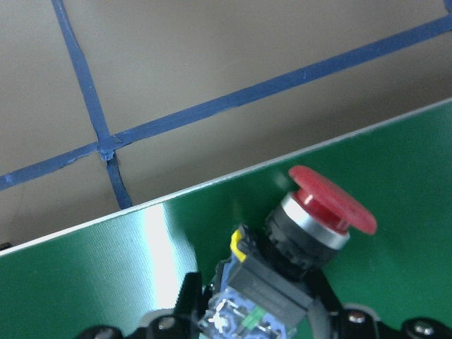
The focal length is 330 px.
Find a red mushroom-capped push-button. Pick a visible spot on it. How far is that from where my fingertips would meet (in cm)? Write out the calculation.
Where the fingertips would meet: at (251, 288), depth ~ 16.0 cm
Red mushroom-capped push-button: at (335, 210), depth ~ 13.1 cm
Forward = object depth - fingertip depth = 13.1 - 16.0 = -2.9 cm
Right of the fingertips ~ 3.1 cm
Down from the fingertips ~ -4.2 cm
Total distance = sqrt(forward**2 + right**2 + down**2) = sqrt((-2.9)**2 + 3.1**2 + (-4.2)**2) = 6.0 cm
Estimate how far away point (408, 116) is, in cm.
14.6
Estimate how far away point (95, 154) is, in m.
0.24
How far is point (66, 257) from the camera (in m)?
0.16
